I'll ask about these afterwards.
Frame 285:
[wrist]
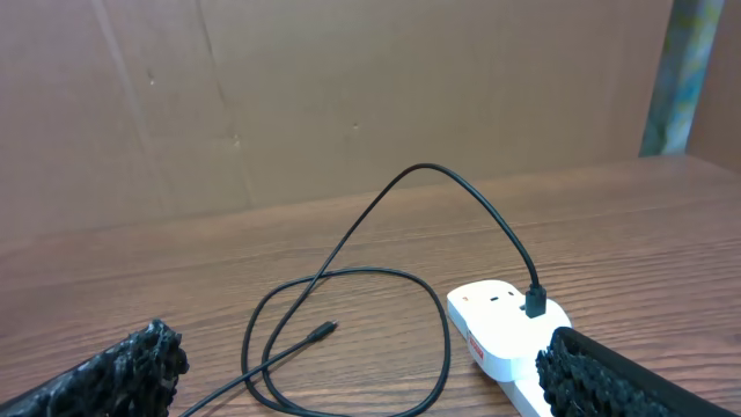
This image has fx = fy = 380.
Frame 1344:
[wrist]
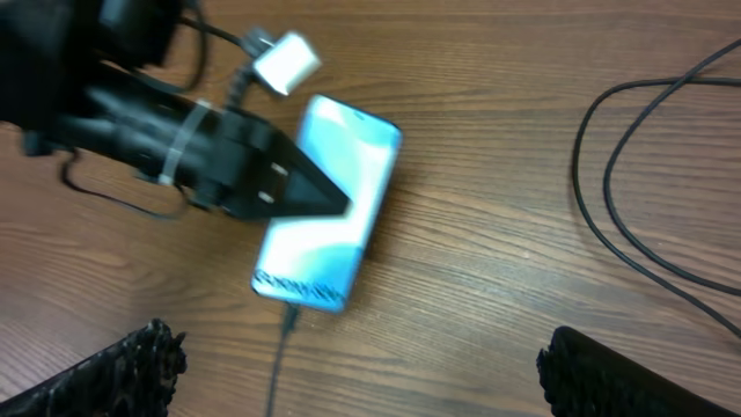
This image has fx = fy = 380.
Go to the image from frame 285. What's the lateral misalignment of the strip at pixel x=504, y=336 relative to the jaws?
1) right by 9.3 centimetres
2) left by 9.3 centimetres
1
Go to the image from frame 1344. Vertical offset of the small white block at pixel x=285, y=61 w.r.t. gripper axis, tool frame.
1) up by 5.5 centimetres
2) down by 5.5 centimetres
1
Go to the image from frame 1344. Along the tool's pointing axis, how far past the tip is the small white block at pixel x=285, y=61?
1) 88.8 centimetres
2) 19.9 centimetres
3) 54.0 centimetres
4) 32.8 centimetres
2
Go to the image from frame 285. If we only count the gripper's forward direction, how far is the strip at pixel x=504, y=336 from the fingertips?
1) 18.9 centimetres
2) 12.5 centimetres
2
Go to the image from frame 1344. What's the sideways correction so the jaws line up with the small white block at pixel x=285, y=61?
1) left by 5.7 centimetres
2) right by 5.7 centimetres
1
